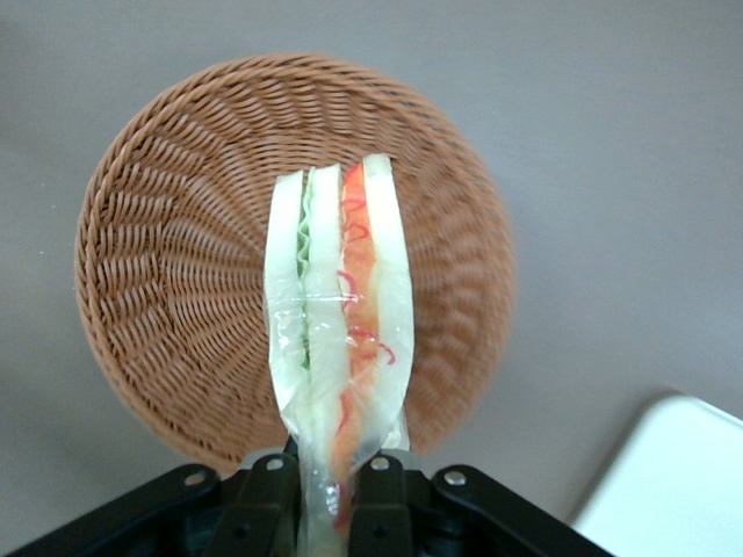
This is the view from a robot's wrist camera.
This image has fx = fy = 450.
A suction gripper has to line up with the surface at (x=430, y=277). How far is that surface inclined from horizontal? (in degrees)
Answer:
around 11°
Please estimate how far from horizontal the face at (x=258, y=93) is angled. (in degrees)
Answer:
around 61°
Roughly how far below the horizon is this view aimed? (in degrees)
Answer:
around 81°
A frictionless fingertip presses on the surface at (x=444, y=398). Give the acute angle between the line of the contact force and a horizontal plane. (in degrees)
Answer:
around 32°
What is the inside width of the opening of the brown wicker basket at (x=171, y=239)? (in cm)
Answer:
around 27 centimeters
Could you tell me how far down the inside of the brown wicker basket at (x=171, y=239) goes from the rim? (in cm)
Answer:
around 5 centimeters
